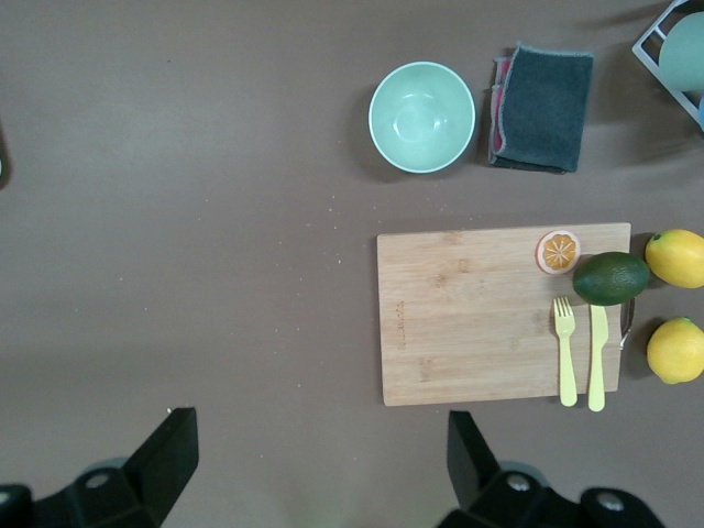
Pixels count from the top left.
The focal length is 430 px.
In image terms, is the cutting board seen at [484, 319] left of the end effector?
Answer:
no
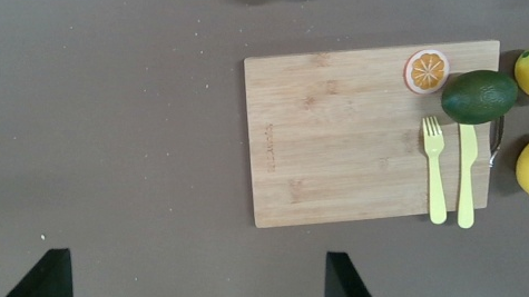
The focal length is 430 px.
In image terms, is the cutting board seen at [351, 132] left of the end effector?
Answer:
no
